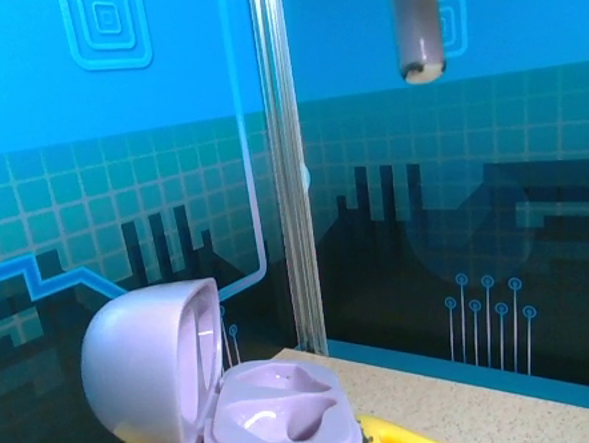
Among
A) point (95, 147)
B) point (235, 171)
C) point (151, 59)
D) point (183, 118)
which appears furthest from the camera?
point (235, 171)

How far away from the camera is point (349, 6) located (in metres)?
0.750

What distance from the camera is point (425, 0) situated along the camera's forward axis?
73mm

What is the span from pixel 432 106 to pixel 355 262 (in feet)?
0.904

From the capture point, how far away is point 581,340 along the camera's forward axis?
0.679 m

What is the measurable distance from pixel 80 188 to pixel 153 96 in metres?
0.161

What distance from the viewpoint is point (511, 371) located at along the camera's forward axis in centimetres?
74.2

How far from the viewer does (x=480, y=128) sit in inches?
27.18

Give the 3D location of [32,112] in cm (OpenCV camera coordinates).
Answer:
(-27.7, -11.5, 54.4)

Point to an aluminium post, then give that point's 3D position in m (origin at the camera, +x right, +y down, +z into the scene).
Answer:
(283,139), at (-0.019, -0.130, 0.846)

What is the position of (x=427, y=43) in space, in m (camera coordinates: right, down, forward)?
(0.017, -0.022, 0.067)

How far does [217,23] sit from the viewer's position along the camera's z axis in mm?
758

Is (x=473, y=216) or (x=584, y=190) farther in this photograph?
(x=473, y=216)

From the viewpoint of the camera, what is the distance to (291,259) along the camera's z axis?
89.3 cm

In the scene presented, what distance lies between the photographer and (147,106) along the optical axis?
26.10 inches

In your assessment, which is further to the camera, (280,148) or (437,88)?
(280,148)

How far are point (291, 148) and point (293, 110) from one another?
60 millimetres

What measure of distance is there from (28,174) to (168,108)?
212mm
